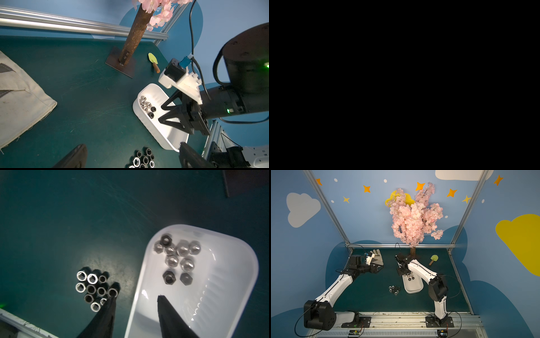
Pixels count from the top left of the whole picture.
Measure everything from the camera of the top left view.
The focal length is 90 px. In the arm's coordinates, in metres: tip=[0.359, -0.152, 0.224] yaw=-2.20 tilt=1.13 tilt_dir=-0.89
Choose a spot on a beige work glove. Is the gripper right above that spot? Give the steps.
Beige work glove: at (21, 94)
Where the gripper would land: (96, 152)
Offset right in the picture ≈ -0.196 m
Offset up in the picture ≈ 0.110 m
Picture right, in the arm's axes = (cos(yaw), sin(yaw)) = (cos(-2.20), sin(-2.20)) = (-0.589, -0.808)
Picture up, in the arm's axes = (-sin(yaw), cos(yaw)) = (0.808, -0.589)
Move = offset right * picture right + offset up * picture up = -0.196 * (-0.589, -0.808) + 0.110 * (0.808, -0.589) = (0.204, 0.094) m
New position = tip + move = (0.359, -0.152) + (0.204, 0.094) = (0.563, -0.058) m
Distance to move = sqrt(0.204^2 + 0.094^2) = 0.225 m
Lined up (within 0.02 m)? 0.225 >= 0.02, so no
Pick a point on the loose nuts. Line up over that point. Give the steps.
Loose nuts: at (144, 159)
Where the gripper would land: (96, 152)
Offset right in the picture ≈ 0.146 m
Offset up in the picture ≈ -0.015 m
Picture right, in the arm's axes = (cos(yaw), sin(yaw)) = (cos(-2.20), sin(-2.20)) = (-0.589, -0.808)
Picture up, in the arm's axes = (-sin(yaw), cos(yaw)) = (0.808, -0.589)
Move = offset right * picture right + offset up * picture up = 0.146 * (-0.589, -0.808) + (-0.015) * (0.808, -0.589) = (-0.098, -0.109) m
New position = tip + move = (0.359, -0.152) + (-0.098, -0.109) = (0.261, -0.261) m
Distance to move = sqrt((-0.098)^2 + (-0.109)^2) = 0.147 m
Already lined up (within 0.02 m)? 0.147 >= 0.02, so no
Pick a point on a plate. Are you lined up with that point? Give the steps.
Plate: at (115, 57)
Where the gripper would land: (96, 152)
Offset right in the picture ≈ 0.011 m
Offset up in the picture ≈ 0.344 m
Picture right, in the arm's axes = (cos(yaw), sin(yaw)) = (cos(-2.20), sin(-2.20)) = (-0.589, -0.808)
Picture up, in the arm's axes = (-sin(yaw), cos(yaw)) = (0.808, -0.589)
Move = offset right * picture right + offset up * picture up = 0.011 * (-0.589, -0.808) + 0.344 * (0.808, -0.589) = (0.271, -0.212) m
New position = tip + move = (0.359, -0.152) + (0.271, -0.212) = (0.630, -0.364) m
Distance to move = sqrt(0.271^2 + (-0.212)^2) = 0.344 m
Lined up (within 0.02 m)? 0.344 >= 0.02, so no
